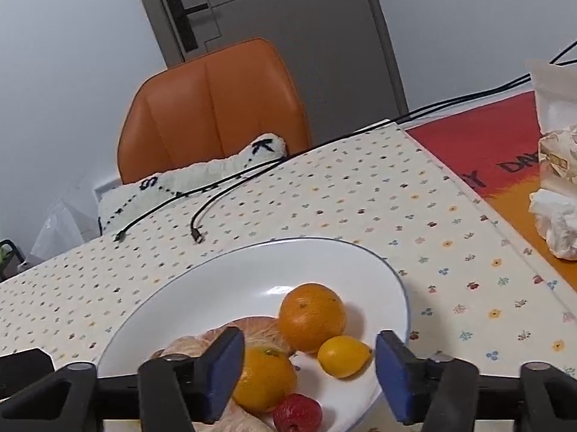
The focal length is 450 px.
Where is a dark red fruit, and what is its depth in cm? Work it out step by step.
Pixel: (296, 416)
Opposite edges: (275, 408), (319, 426)
Apparent span = sqrt((319 - 275)**2 + (426 - 408)**2) = 48 px
Physical span ~ 2.4 cm
Depth = focal length * physical span / apparent span = 450 * 2.4 / 48 = 22.5 cm
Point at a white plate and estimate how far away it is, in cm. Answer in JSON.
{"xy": [250, 280], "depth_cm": 33.4}
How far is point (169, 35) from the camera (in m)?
1.552
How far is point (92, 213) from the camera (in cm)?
176.5
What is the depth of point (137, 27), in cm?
151.9
